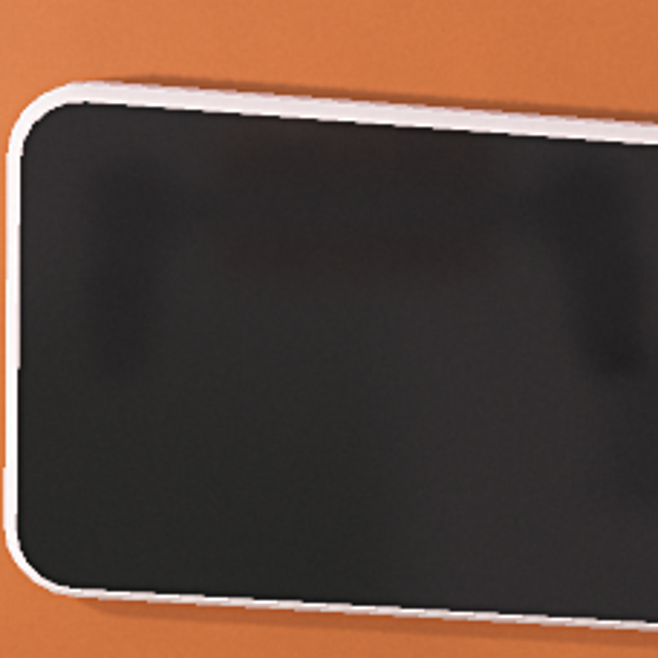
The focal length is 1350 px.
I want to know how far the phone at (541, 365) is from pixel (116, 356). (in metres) 0.056 m
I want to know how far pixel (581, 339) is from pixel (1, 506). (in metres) 0.084 m
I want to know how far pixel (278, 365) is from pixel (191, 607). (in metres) 0.042 m
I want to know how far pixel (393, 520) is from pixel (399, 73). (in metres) 0.060 m
